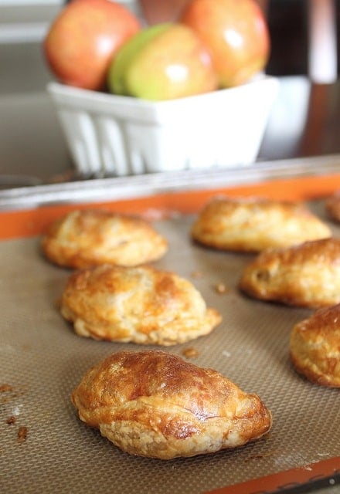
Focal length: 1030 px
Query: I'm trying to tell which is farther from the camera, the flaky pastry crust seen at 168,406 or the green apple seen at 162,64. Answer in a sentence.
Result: The farther one is the green apple.
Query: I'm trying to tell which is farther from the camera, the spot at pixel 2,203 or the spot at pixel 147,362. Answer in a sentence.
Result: The farther one is the spot at pixel 2,203.
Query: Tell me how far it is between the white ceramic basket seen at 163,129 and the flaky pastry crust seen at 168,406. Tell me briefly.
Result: Looks like 26.2 cm.
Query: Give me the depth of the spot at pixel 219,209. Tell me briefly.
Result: Approximately 72.5 cm.
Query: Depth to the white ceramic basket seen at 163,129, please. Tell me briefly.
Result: 73.0 cm.
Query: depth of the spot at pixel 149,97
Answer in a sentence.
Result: It's roughly 73.4 cm from the lens.
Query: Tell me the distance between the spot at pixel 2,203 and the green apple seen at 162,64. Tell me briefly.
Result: Best guess: 14.9 cm.
